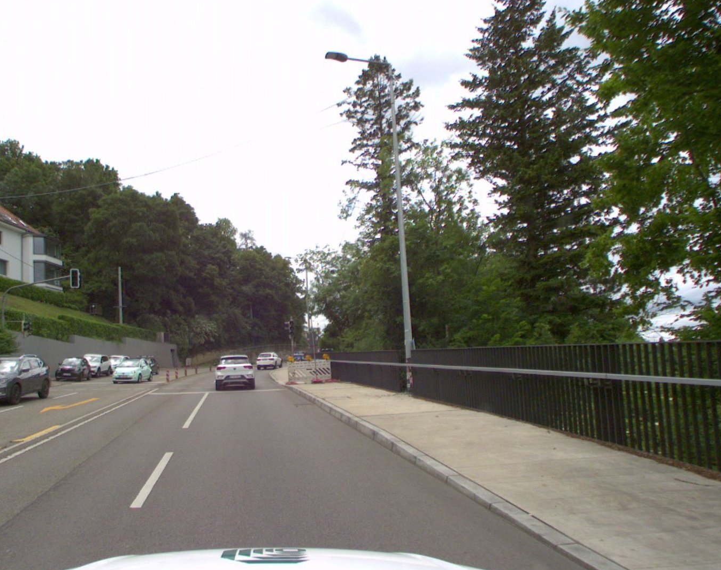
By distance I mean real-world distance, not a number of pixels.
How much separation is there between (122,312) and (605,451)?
2067 inches

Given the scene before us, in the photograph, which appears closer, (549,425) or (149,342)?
(549,425)

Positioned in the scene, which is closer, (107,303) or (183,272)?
(107,303)

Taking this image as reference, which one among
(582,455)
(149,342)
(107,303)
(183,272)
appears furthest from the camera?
(183,272)

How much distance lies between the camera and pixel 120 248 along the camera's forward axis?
57.3 m

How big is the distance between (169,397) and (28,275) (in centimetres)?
4434

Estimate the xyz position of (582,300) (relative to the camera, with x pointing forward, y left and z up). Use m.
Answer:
(22.64, -8.34, -0.74)

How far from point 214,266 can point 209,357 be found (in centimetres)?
1352

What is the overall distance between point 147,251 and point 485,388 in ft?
186

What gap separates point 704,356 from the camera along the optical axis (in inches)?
269

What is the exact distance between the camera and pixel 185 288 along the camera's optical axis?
72.2 m

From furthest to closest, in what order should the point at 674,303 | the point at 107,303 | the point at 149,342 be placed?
the point at 107,303, the point at 149,342, the point at 674,303

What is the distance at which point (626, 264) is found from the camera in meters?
9.33

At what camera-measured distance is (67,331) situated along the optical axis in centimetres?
3731

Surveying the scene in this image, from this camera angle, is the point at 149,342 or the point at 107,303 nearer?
the point at 149,342

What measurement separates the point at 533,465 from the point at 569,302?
20.7 meters

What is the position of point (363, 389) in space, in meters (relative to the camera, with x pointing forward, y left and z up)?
(17.51, 0.03, -3.48)

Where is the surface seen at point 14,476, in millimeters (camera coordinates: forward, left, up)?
(5945, 4627, -2481)

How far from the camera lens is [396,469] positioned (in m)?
6.62

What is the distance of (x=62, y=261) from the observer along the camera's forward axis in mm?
64265

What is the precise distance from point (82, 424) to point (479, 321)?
1505 cm

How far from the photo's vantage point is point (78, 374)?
98.2 ft

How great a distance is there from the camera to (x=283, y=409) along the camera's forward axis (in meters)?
13.8
